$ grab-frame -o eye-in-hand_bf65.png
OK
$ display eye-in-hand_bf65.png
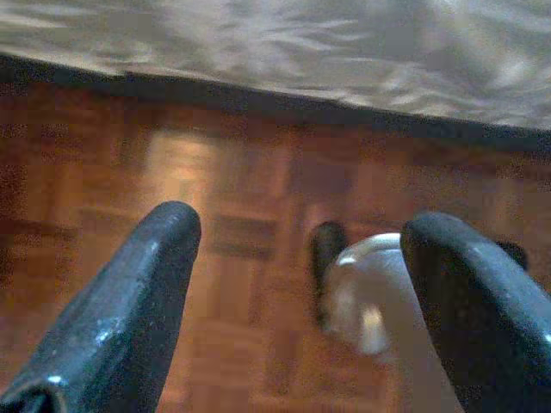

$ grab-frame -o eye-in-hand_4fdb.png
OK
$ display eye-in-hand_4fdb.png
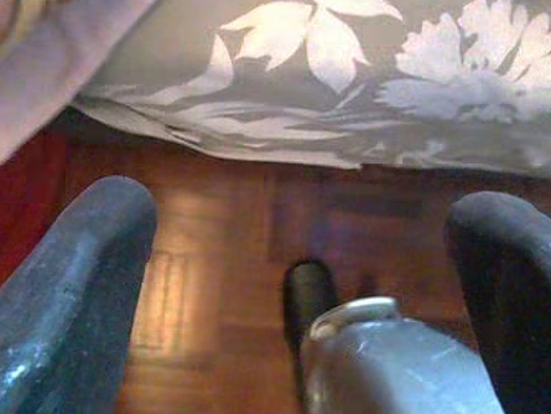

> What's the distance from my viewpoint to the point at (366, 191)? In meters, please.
0.658
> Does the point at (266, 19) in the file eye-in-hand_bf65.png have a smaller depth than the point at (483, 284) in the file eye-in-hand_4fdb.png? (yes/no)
No.
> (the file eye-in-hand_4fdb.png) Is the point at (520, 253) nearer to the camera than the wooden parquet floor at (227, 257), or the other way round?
point at (520, 253)
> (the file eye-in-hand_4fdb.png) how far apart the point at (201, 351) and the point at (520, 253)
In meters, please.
0.643
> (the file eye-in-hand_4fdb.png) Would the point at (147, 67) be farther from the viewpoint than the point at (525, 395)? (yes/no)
Yes.
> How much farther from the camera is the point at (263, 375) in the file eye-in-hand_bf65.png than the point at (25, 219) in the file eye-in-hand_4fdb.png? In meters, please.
0.091
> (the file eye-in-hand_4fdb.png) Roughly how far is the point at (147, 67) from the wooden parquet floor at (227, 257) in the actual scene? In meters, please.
0.434
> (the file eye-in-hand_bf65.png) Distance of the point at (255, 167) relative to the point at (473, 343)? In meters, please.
0.596
